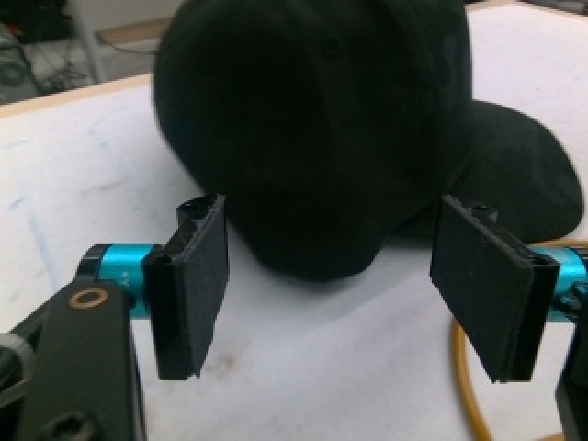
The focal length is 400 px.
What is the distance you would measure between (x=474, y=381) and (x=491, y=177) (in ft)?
0.377

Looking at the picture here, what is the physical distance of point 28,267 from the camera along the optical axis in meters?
0.185

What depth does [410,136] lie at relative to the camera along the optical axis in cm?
15.4

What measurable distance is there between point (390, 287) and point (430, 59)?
0.317 ft

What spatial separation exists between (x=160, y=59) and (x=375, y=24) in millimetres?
103

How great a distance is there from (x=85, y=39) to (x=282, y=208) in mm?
1737

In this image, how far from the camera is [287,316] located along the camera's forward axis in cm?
16.8

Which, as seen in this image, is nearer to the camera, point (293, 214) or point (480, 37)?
point (293, 214)

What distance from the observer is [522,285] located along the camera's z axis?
7.2 centimetres

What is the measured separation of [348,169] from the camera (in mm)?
151

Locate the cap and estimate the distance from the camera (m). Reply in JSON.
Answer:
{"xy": [337, 127], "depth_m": 0.146}

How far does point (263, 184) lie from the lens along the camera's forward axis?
0.512 feet

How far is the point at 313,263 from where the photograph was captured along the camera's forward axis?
0.526 ft

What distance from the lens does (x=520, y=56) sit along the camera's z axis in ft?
1.501

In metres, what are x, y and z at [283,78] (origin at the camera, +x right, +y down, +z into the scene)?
(-0.004, -0.051, 0.144)

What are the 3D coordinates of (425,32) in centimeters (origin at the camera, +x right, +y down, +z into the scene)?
(4.8, -6.8, 14.3)

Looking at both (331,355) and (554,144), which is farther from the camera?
(554,144)

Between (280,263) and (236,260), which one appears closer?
(280,263)
